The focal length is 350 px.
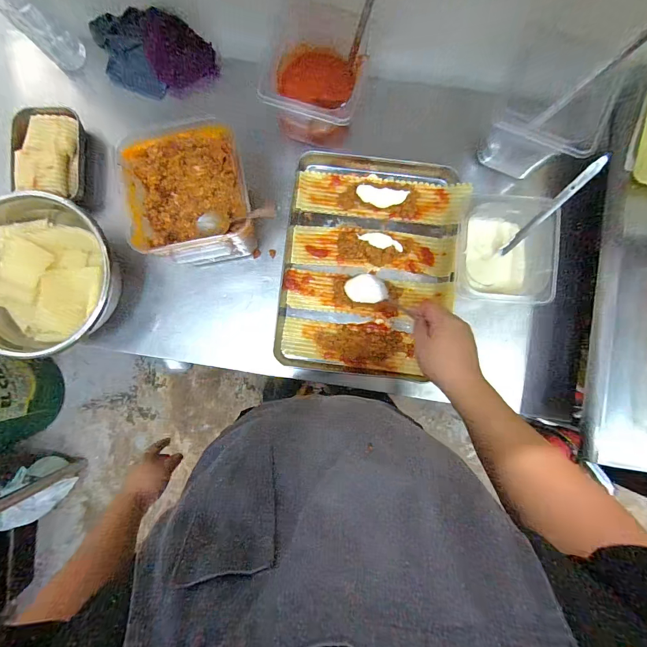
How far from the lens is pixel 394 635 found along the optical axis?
0.180 meters

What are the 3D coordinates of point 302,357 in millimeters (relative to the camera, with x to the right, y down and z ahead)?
(-39, 65, 658)

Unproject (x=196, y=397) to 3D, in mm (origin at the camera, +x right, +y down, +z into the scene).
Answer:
(-505, 295, 1366)

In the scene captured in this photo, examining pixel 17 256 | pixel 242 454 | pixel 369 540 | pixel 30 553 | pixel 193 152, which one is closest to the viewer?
pixel 369 540

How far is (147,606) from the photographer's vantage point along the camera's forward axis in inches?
7.69

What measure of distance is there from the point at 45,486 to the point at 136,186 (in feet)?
3.908

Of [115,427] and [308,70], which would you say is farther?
[115,427]

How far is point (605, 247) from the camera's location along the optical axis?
581 mm

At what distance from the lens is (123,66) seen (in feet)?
2.131

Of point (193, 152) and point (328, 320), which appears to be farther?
point (328, 320)

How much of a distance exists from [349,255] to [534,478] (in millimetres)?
434

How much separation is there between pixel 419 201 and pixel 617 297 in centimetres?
35.2

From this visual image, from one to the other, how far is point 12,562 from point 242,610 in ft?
5.070

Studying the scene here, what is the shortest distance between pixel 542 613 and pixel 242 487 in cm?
20.5

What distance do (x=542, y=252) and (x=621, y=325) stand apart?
158 millimetres

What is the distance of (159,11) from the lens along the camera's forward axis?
0.617m

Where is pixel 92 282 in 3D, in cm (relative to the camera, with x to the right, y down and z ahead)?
(-40.7, -7.2, 60.0)

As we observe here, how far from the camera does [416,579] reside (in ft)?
0.670

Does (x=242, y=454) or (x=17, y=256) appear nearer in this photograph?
(x=242, y=454)

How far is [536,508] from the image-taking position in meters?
0.349

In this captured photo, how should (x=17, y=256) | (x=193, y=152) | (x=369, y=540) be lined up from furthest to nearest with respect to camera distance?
(x=17, y=256) → (x=193, y=152) → (x=369, y=540)

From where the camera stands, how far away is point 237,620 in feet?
0.597

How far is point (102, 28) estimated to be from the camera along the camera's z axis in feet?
2.044
